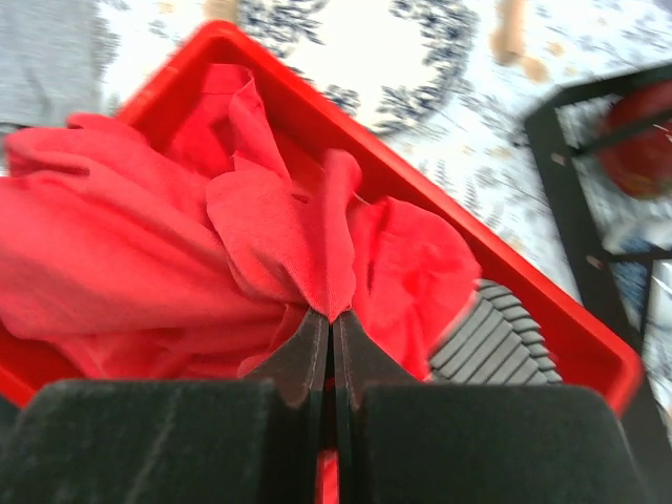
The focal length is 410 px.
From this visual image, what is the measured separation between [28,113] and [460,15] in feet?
1.291

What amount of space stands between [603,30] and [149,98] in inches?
18.86

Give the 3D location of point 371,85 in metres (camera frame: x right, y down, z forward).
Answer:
(0.033, -0.163, 0.391)

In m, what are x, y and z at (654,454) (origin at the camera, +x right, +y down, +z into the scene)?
(0.274, 0.170, 0.352)

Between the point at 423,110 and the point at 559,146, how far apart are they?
0.123 metres

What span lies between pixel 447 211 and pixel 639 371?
0.677 feet

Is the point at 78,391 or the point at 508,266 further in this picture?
the point at 508,266

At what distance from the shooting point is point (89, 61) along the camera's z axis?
360 mm

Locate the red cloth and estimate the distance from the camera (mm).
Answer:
(261, 219), 170 mm

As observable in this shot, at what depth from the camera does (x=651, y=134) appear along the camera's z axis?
0.368 m

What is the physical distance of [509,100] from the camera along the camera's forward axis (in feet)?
1.390

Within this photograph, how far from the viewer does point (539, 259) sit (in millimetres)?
410

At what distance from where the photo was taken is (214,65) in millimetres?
320

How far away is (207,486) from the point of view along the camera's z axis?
0.096 ft

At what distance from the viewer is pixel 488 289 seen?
28.8 cm

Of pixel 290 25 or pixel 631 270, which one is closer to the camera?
pixel 631 270

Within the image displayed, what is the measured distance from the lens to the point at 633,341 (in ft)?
1.113

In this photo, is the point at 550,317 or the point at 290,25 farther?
the point at 290,25
